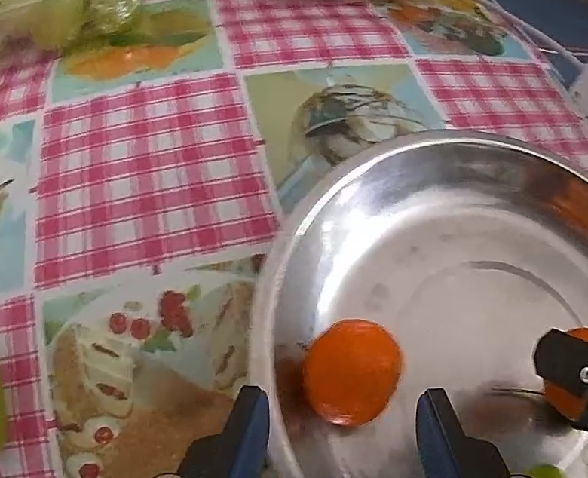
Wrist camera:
The camera sees the surface at (x=335, y=203) at a depth of 19 cm.
As far as I can tell, the loose tangerine @ (x=353, y=384) is 15 cm from the camera.
When the surface at (x=61, y=99) and the surface at (x=160, y=20) are compared by camera distance, the farther is the surface at (x=160, y=20).
Seen from the camera, the surface at (x=197, y=309) lies at a depth of 19 cm.
Seen from the camera, the surface at (x=565, y=421) lies at a depth of 18 cm.
Between the surface at (x=337, y=330) and the surface at (x=145, y=212), the object deeper in the scene is the surface at (x=145, y=212).
The vector from the loose tangerine @ (x=353, y=384) to the surface at (x=197, y=309) has a length of 8 cm.
